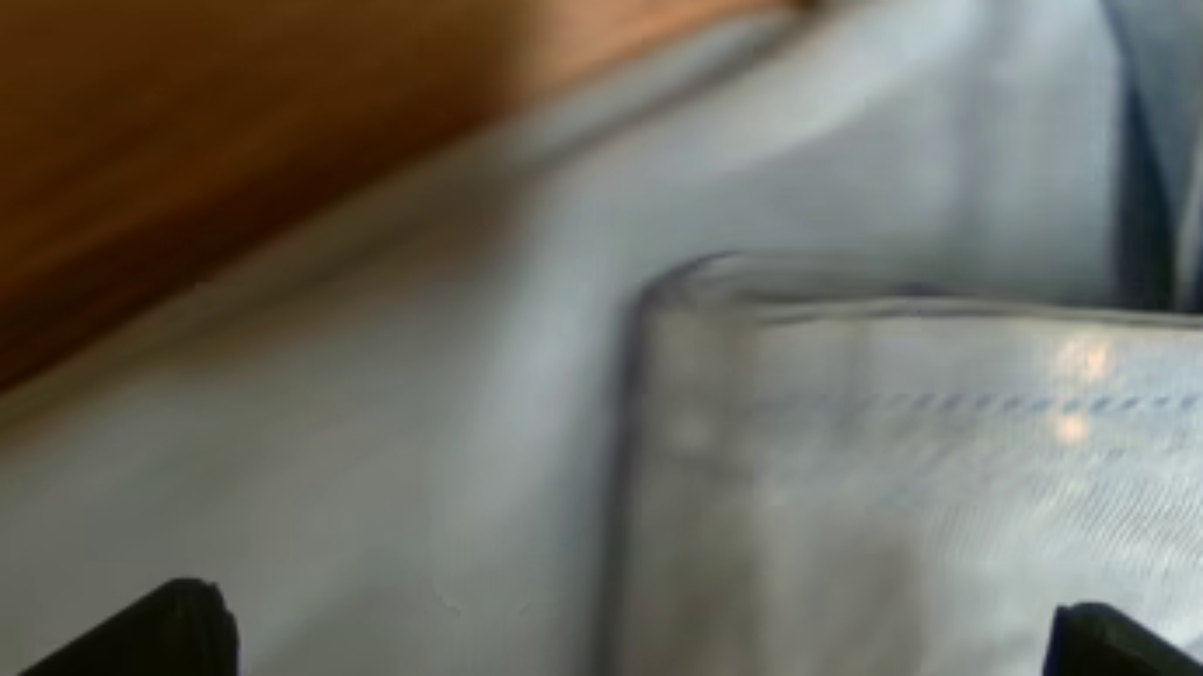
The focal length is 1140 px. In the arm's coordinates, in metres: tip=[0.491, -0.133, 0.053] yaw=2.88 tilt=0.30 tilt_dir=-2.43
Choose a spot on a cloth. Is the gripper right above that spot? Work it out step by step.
Cloth: at (1180, 238)
Going straight down, the gripper lands at: (561, 402)
Offset right in the image ≈ 0.087 m
Offset up in the image ≈ 0.021 m
Image right, in the arm's axes = (cos(yaw), sin(yaw)) = (cos(2.88), sin(2.88)) = (-0.966, 0.259)
Image up, in the arm's axes = (-sin(yaw), cos(yaw)) = (-0.259, -0.966)
Move = offset right × image right + offset up × image up = 0.087 × (-0.966, 0.259) + 0.021 × (-0.259, -0.966) = (-0.089, 0.002) m
New position = tip + move = (0.491, -0.133) + (-0.089, 0.002) = (0.402, -0.131) m
Distance to move = √((-0.089)² + 0.002²) = 0.089 m
Lined up (within 0.02 m)? 0.089 ≥ 0.02, so no
